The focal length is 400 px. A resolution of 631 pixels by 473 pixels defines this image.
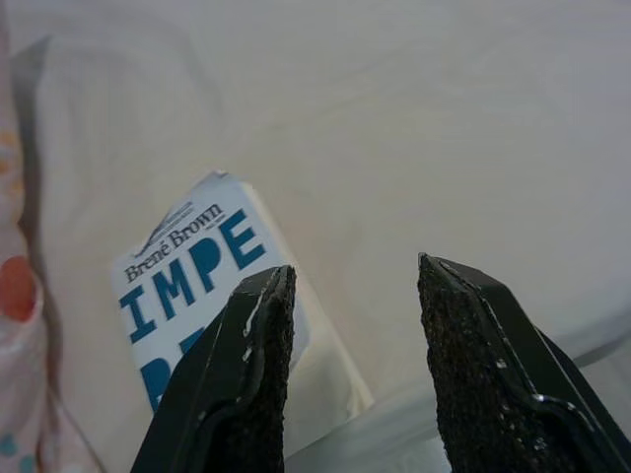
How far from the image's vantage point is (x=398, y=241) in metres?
0.30

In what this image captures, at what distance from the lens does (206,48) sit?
0.41 metres

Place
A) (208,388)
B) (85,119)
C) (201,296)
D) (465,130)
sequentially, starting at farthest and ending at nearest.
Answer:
(85,119) > (465,130) > (201,296) > (208,388)

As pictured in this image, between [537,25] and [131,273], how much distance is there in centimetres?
41.2

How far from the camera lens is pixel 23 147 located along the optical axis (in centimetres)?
40.3

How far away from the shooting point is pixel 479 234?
29.1 cm

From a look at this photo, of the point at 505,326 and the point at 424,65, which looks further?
the point at 424,65

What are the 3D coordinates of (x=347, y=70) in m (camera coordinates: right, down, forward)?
(0.029, -0.155, 0.371)

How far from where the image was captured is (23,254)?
31.3cm

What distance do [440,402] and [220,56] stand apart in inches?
15.94

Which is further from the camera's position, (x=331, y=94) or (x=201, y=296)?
(x=331, y=94)

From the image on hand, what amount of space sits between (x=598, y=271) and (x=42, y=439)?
1.292ft

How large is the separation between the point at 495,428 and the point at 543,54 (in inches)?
14.88

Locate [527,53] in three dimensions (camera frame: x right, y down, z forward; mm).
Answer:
(185, -161, 348)

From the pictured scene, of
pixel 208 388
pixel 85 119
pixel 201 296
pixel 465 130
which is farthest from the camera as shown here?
pixel 85 119

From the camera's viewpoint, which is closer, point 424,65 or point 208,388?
point 208,388

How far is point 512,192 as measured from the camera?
29.9 centimetres

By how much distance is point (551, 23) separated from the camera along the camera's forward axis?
35.6cm

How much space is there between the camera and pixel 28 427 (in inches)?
10.22

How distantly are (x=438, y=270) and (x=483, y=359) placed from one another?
0.099 ft

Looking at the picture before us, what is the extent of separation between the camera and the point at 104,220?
350mm

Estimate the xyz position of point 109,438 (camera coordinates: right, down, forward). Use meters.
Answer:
(-0.147, 0.143, 0.286)

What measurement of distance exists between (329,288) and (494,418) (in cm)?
22.6
